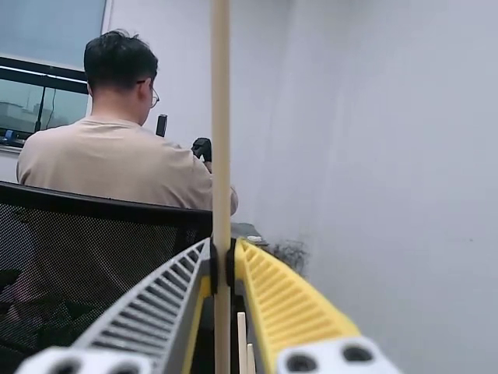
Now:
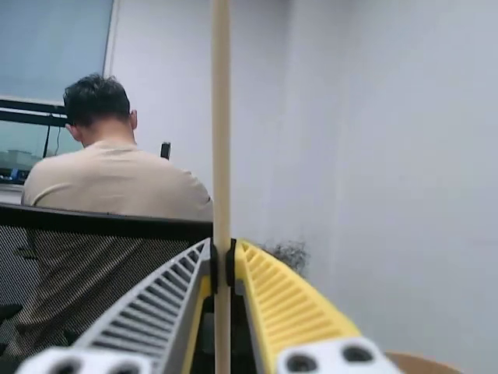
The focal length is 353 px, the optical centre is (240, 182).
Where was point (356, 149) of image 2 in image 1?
[348, 136]
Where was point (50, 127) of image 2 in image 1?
[45, 88]
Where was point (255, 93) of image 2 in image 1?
[254, 69]
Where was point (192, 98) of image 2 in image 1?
[190, 69]
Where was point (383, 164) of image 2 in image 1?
[371, 155]
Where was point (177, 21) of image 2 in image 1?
out of view
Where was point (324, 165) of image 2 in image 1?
[315, 149]
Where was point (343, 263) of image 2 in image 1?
[325, 245]
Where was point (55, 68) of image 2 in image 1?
[52, 27]
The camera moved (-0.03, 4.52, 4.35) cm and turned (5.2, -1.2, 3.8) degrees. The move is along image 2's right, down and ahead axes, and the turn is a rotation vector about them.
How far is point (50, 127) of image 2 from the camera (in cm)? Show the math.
Match in image 1: (45, 88)
Lens distortion: small
Corrected for the turn = (45, 88) rotated by (-5.2, 1.2, -3.8) degrees = (53, 135)
Disparity in y = 135 - 127 = 8 px, too small to triangulate
Depth ~ 238.6 cm
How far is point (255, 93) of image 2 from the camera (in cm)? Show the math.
Match in image 1: (254, 69)
Lens distortion: small
Corrected for the turn = (254, 69) rotated by (-5.2, 1.2, -3.8) degrees = (255, 102)
Disparity in y = 102 - 93 = 9 px, too small to triangulate
Depth ~ 202.1 cm
